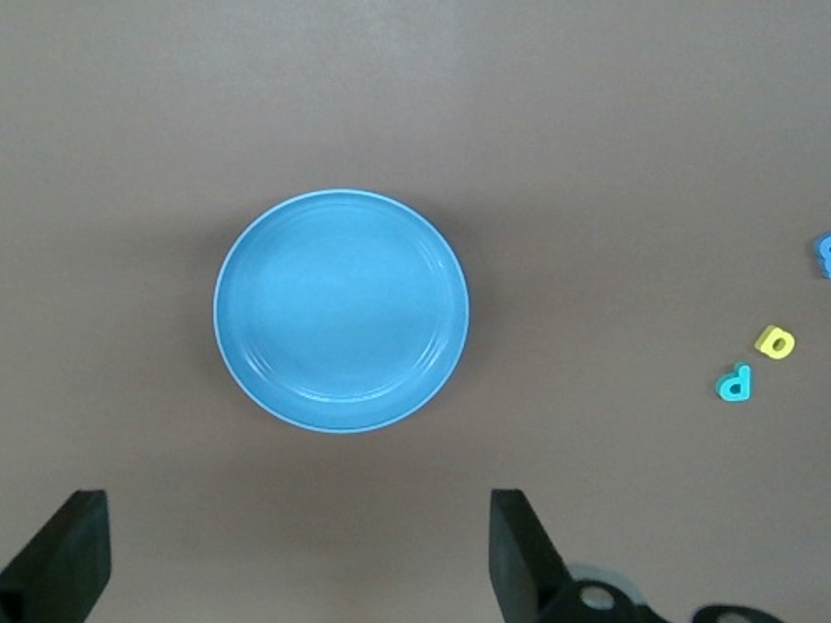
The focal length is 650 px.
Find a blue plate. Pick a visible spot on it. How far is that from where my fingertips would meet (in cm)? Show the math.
Where the fingertips would meet: at (301, 504), depth: about 16.4 cm
Blue plate: at (342, 309), depth: about 51.8 cm
Forward = object depth - fingertip depth = 51.8 - 16.4 = 35.4 cm
Right of the fingertips: about 1.1 cm
Down from the fingertips: about -2.2 cm
Straight-line distance = sqrt(forward^2 + right^2 + down^2) = sqrt(35.4^2 + 1.1^2 + (-2.2)^2) = 35.5 cm
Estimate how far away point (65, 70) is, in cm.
48.4
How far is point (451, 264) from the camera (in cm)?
49.4
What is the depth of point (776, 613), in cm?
59.3
